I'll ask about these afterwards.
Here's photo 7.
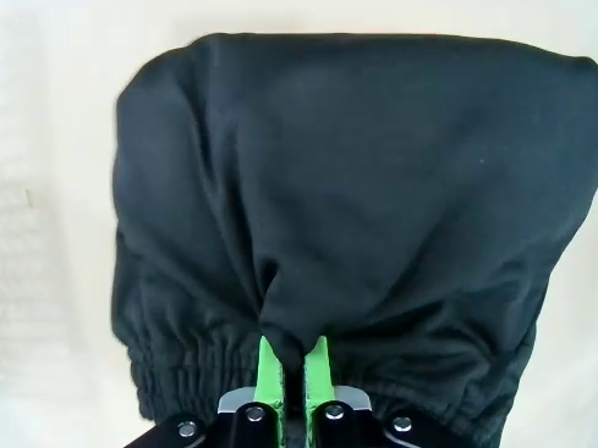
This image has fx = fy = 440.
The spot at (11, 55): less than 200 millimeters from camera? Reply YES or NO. NO.
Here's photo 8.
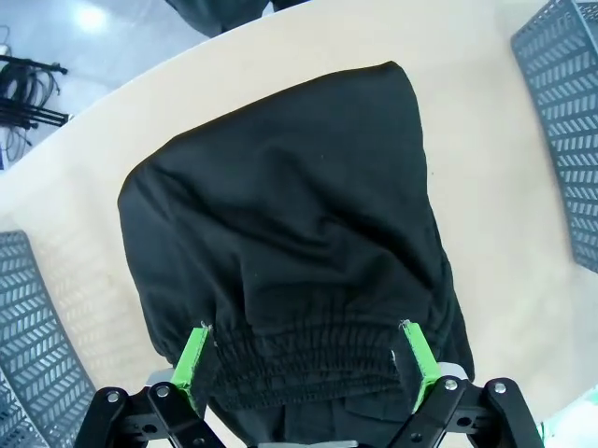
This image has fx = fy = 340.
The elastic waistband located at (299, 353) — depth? Roughly 172 millimeters from the viewpoint.
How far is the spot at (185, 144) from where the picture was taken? Somewhere near 171 millimeters.
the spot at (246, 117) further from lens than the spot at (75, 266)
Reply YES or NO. NO.
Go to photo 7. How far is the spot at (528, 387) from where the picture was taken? I'd say 329 millimeters.
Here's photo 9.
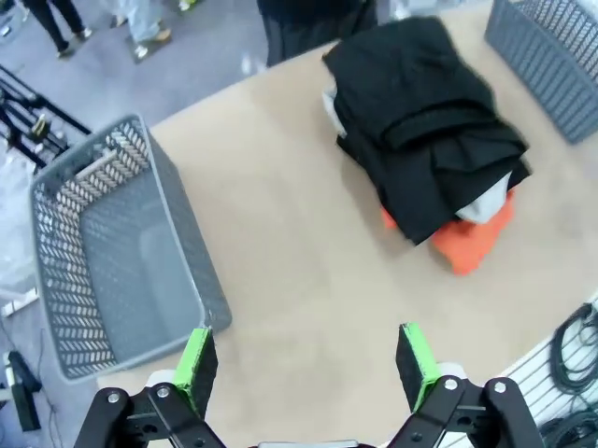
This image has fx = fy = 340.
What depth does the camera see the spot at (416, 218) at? The depth is 341 millimeters.
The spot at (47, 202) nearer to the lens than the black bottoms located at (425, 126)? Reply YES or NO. NO.
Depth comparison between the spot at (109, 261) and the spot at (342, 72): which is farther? The spot at (109, 261), I'd say.
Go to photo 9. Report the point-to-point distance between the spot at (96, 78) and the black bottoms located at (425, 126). I get 2257 millimeters.
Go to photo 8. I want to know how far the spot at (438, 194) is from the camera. Estimated at 302 millimeters.
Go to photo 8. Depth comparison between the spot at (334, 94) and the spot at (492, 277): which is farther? I'd go with the spot at (492, 277).
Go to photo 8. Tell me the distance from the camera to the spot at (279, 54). Its depth is about 296 millimeters.
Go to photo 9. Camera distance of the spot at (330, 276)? 437 millimeters or so.
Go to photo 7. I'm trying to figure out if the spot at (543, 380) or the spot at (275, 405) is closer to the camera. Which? That's the spot at (275, 405).
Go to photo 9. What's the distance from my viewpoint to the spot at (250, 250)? Depth: 458 millimeters.
